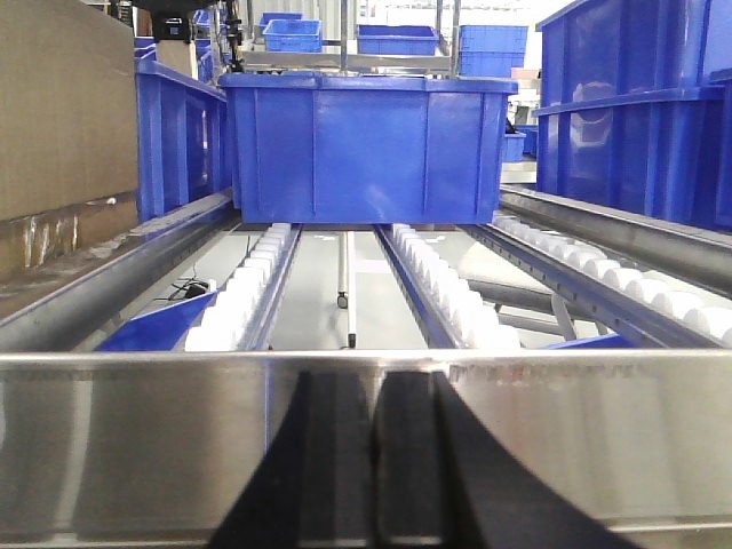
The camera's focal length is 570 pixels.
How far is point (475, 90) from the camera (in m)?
0.68
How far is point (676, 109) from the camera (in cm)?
64.2
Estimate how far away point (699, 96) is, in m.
0.63
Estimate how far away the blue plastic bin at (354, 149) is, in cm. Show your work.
Real size ≈ 32.9 cm
Opposite edges: (231, 147), (499, 153)
Size in the image = √((499 - 231)² + (153 - 147)²) = 268 px
Distance = focal length · real size / size in the image = 570 · 32.9 / 268 = 70.0 cm
